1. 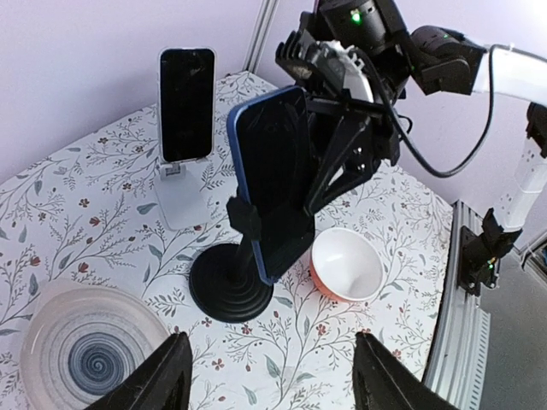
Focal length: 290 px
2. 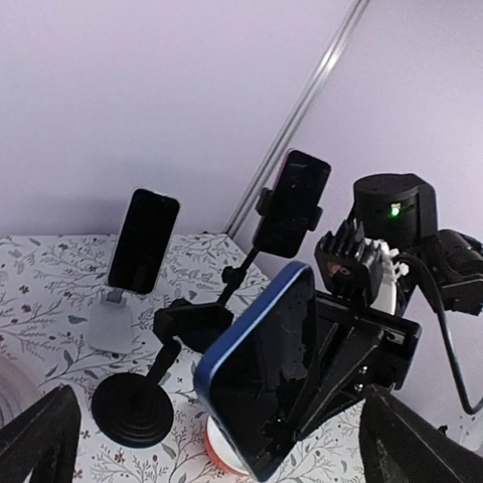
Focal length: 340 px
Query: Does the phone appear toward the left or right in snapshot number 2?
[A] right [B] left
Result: B
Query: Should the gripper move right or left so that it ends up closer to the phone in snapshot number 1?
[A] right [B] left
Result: B
